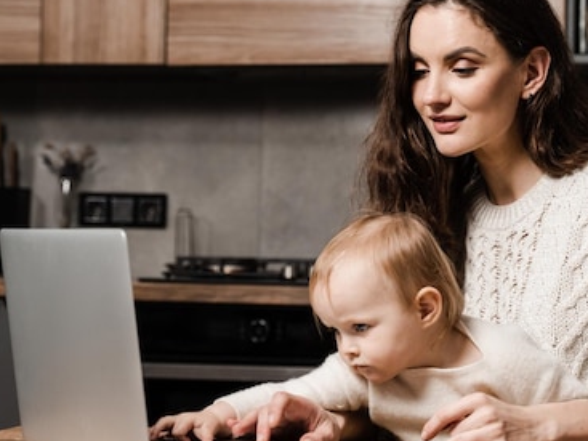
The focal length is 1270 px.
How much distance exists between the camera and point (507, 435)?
1221mm

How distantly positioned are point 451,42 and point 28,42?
181 cm

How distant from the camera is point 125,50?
3.17 m

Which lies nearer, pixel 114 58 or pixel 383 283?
pixel 383 283

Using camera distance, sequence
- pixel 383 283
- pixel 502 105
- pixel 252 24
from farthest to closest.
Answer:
1. pixel 252 24
2. pixel 502 105
3. pixel 383 283

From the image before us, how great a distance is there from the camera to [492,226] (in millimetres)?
1774

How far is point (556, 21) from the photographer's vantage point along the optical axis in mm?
1789

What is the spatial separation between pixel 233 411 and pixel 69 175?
219cm

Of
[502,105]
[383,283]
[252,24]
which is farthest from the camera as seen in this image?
[252,24]

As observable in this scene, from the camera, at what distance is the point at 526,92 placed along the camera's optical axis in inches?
68.7

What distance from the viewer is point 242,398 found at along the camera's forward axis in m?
1.43

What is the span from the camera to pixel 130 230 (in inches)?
139

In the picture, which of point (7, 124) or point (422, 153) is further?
point (7, 124)

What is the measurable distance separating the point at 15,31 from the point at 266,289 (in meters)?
0.98

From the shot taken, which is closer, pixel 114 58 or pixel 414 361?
pixel 414 361

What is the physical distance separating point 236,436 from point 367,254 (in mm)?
250

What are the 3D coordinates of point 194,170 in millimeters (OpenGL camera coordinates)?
(-272, 137, -3499)

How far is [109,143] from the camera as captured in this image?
3551 mm

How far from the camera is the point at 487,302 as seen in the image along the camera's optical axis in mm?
1749

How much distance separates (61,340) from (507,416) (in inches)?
17.1

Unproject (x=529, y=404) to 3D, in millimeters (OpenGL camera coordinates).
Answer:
(251, -197, -1343)

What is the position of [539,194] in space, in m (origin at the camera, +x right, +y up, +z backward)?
(0.34, 0.04, -1.74)

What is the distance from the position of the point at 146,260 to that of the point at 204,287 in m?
0.63
